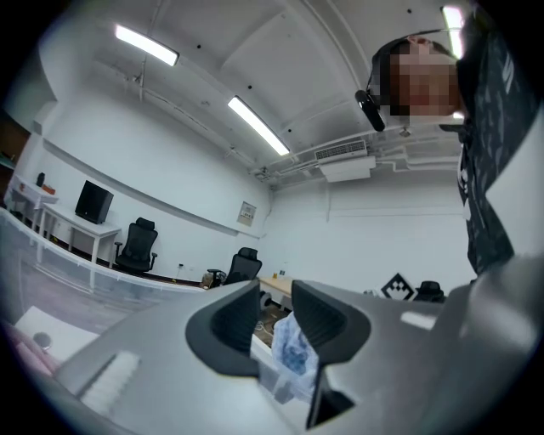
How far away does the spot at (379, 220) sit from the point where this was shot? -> 1.91 metres
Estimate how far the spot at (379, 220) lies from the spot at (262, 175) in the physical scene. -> 2.85 metres
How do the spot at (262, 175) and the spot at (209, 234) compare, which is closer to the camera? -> the spot at (209, 234)
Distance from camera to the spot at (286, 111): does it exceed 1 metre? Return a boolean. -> true
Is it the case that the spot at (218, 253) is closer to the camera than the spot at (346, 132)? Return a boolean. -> false
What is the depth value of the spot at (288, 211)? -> 3.27 metres
